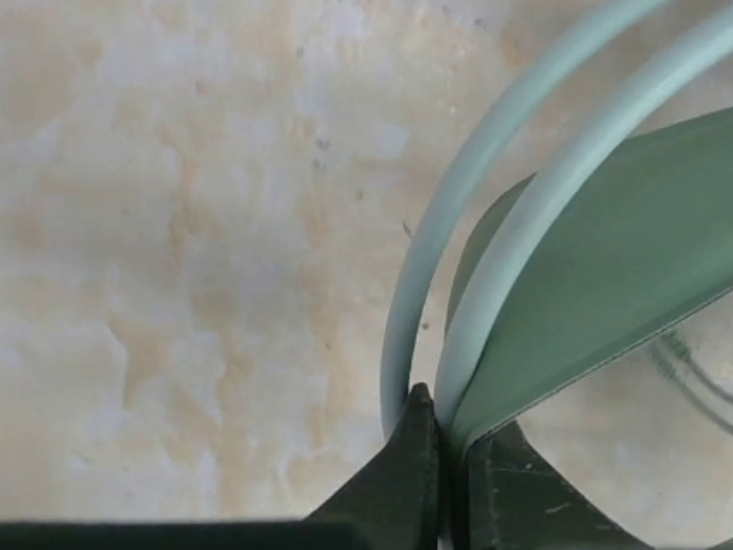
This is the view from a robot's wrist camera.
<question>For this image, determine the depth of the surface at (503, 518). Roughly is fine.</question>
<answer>8cm</answer>
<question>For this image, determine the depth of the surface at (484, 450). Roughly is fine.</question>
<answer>11cm</answer>
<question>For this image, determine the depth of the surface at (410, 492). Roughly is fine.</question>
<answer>9cm</answer>
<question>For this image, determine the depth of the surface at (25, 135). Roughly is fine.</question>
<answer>22cm</answer>
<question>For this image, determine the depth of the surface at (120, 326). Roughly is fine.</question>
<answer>23cm</answer>
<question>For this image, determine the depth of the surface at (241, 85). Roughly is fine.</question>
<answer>23cm</answer>
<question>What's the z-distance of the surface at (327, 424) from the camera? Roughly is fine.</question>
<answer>25cm</answer>
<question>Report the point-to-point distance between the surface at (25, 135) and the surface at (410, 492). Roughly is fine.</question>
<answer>18cm</answer>
